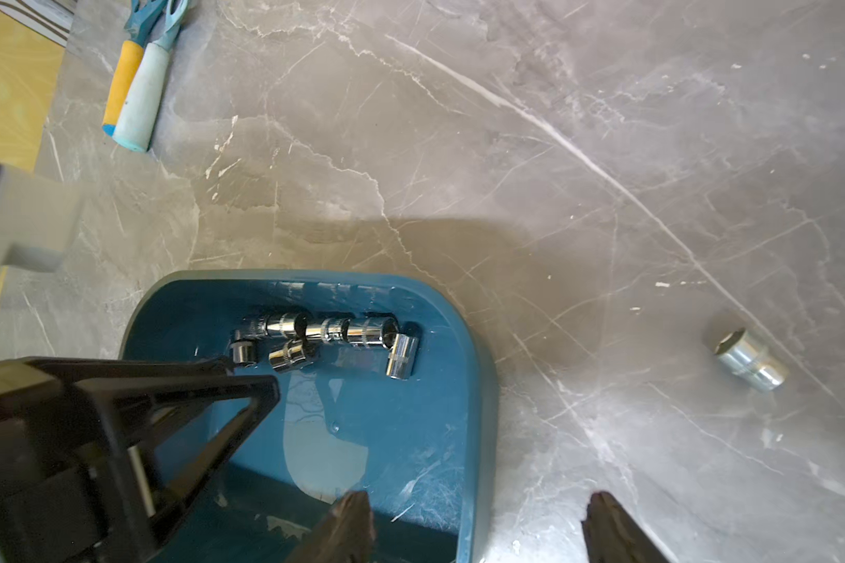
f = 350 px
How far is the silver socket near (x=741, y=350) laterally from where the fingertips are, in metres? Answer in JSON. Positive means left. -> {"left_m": -0.118}
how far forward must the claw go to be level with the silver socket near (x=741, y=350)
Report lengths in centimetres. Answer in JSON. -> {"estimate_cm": 6.7}
